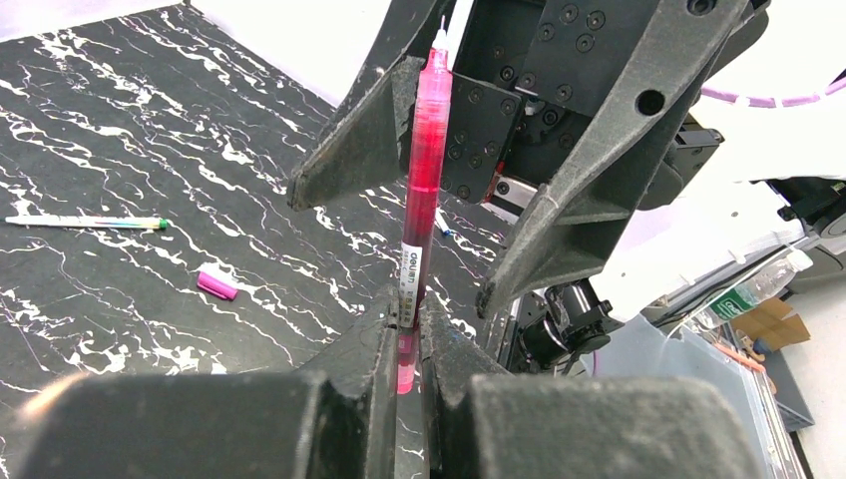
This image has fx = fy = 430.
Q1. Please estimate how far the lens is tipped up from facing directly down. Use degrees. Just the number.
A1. 49

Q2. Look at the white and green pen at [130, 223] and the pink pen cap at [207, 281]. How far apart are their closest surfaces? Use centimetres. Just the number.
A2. 7.0

